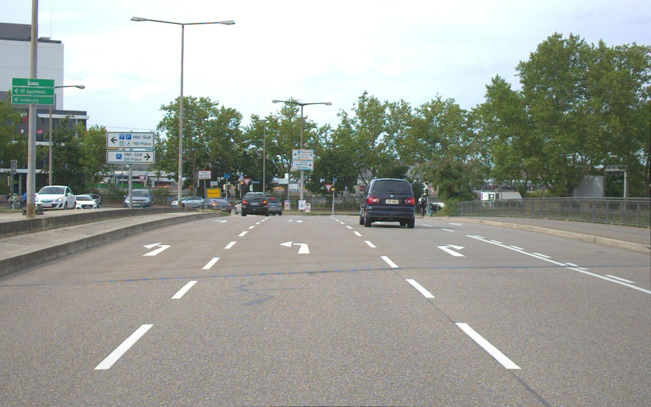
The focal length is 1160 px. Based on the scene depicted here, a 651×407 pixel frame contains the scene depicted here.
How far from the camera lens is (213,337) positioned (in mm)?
11488

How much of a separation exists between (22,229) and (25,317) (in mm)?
12511

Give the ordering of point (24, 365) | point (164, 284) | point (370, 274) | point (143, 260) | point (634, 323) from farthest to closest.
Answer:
point (143, 260)
point (370, 274)
point (164, 284)
point (634, 323)
point (24, 365)

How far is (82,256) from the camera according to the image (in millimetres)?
23411

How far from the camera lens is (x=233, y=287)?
16756 mm

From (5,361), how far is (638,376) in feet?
17.6

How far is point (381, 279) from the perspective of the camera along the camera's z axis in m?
18.1

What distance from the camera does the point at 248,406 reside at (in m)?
8.04

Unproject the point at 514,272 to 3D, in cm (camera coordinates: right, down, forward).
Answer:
(329, 125, 2000)

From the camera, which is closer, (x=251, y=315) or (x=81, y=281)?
(x=251, y=315)

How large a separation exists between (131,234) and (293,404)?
77.6ft

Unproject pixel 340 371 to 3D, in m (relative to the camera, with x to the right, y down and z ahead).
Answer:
(0.14, 1.41, 9.58)

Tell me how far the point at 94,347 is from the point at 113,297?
15.1 ft

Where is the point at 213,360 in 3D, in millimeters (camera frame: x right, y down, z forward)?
(-949, 1381, 10066)

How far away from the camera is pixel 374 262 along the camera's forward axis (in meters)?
21.5

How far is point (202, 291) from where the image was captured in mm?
16070

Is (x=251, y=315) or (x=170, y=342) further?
(x=251, y=315)

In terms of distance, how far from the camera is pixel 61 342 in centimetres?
1122

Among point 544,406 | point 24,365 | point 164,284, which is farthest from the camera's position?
point 164,284

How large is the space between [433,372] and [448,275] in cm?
987

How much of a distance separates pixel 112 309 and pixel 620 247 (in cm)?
1791

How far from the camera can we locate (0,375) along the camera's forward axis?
928cm

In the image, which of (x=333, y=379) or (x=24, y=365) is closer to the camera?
(x=333, y=379)
